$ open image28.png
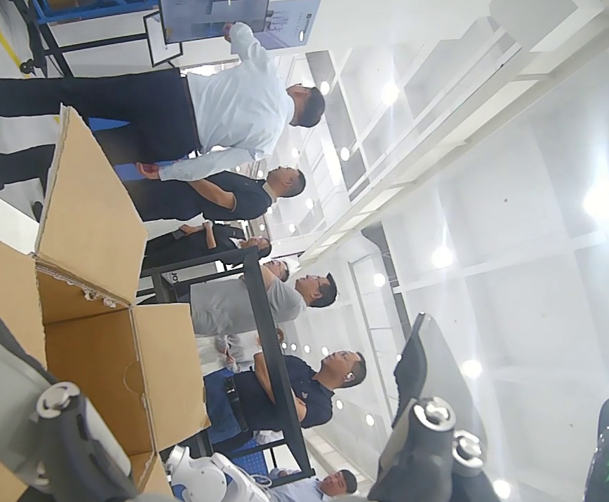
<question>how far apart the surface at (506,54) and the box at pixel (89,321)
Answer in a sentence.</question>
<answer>It comes to 504 centimeters.</answer>
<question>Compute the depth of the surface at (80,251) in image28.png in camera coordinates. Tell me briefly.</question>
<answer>27 centimeters or so.</answer>
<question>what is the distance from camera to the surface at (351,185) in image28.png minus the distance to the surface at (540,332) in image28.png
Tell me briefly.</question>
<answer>Looks like 178 centimeters.</answer>
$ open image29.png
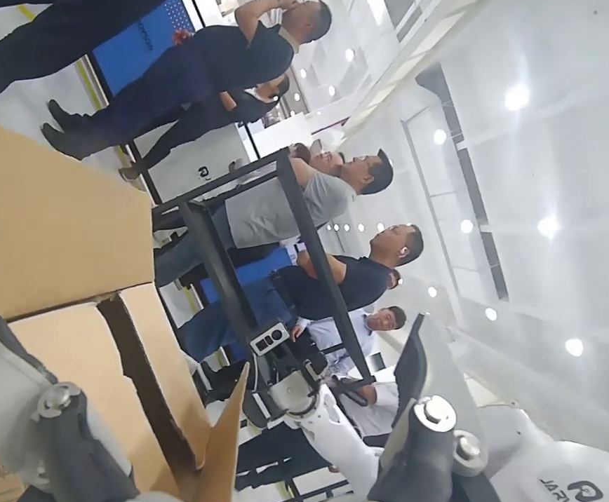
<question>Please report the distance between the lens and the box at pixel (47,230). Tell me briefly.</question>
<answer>Looks like 22 centimeters.</answer>
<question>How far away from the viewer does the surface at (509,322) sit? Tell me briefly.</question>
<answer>552 centimeters from the camera.</answer>
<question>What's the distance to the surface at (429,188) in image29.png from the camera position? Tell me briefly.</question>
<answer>Estimated at 618 centimeters.</answer>
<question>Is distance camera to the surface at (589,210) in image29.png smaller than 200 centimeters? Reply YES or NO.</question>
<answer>NO</answer>
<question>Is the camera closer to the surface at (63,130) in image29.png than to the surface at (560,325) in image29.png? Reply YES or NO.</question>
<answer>YES</answer>
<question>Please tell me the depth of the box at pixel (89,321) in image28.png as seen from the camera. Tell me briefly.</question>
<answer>46 centimeters.</answer>
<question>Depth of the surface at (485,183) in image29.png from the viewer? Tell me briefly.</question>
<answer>530 centimeters from the camera.</answer>
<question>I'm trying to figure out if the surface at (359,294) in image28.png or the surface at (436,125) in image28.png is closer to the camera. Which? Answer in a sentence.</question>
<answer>The surface at (436,125) in image28.png is closer.</answer>
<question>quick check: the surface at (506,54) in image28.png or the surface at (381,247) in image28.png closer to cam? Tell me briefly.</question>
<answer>The surface at (506,54) in image28.png, I think.</answer>
